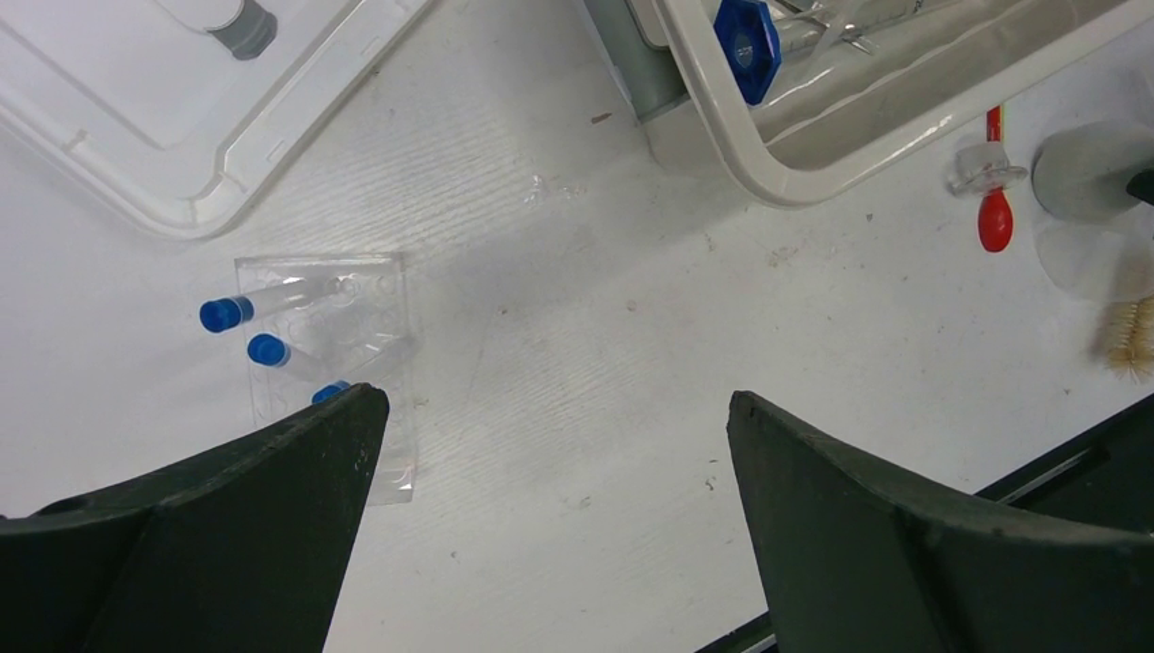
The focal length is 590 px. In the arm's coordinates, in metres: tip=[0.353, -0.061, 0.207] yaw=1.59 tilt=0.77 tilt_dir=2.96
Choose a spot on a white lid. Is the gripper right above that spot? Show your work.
White lid: at (170, 123)
Spot straight below the gripper: (503, 317)
Gap right in the image: about -0.167 m
Gap up in the image: about 0.102 m
Image right, in the arm's axes = (cos(yaw), sin(yaw)) = (cos(1.59), sin(1.59)) = (-0.019, 1.000)
Image up, in the arm's axes = (-sin(yaw), cos(yaw)) = (-1.000, -0.019)
Move = gap right * image right + gap up * image up = -0.167 * (-0.019, 1.000) + 0.102 * (-1.000, -0.019) = (-0.099, -0.169) m
Goal = tip + move = (0.353, -0.061) + (-0.099, -0.169) = (0.254, -0.230) m
Length of the move = sqrt((-0.099)^2 + (-0.169)^2) = 0.196 m
Lined up (within 0.02 m)? 0.196 >= 0.02, so no
